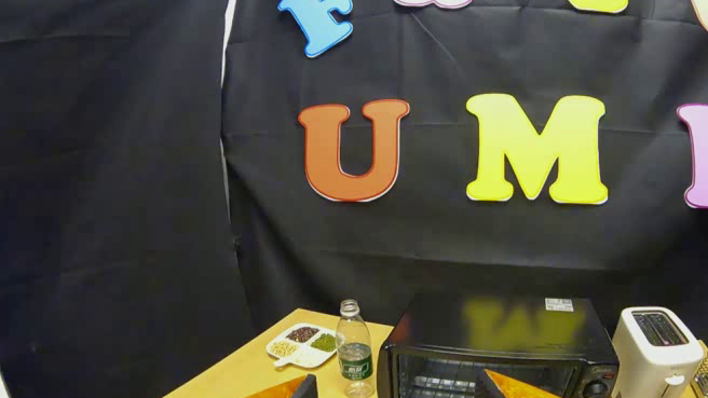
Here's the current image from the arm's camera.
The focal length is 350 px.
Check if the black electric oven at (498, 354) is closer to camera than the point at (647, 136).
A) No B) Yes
B) Yes
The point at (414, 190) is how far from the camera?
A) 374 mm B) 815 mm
B) 815 mm
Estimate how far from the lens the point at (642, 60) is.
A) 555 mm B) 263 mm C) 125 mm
A) 555 mm
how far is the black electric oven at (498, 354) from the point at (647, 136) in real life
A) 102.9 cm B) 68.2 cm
B) 68.2 cm
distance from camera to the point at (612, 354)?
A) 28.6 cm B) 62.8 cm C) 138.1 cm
A) 28.6 cm
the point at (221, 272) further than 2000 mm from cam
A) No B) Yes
A) No
